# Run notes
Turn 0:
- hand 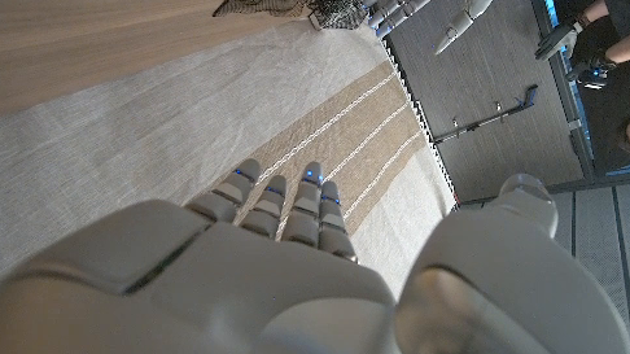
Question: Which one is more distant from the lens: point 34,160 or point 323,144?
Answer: point 323,144

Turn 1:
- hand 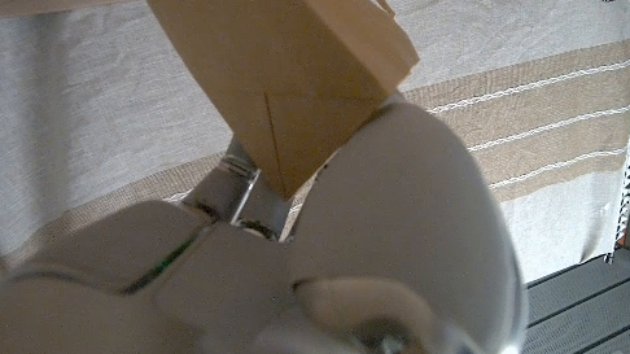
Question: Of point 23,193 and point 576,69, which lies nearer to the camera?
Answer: point 23,193

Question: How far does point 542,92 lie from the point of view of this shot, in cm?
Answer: 64.4

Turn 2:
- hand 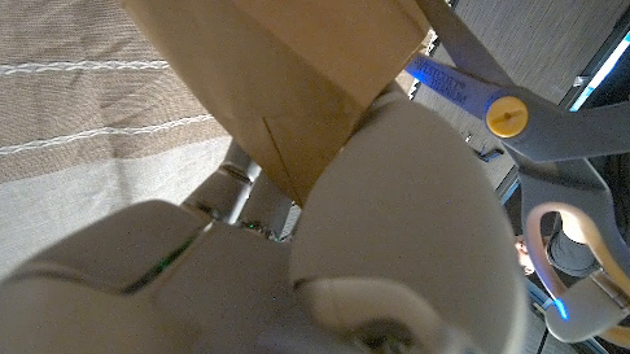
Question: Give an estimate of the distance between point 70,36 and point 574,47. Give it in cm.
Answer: 195.4

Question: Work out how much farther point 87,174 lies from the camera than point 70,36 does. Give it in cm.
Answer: 11.8

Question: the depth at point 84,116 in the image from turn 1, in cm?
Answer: 52.3

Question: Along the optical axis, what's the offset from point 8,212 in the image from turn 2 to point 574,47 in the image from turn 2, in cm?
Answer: 82.8

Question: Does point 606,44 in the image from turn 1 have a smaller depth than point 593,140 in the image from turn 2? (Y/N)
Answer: N.

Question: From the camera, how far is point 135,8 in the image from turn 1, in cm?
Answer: 49.6

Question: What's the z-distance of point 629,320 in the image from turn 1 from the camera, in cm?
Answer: 133.1

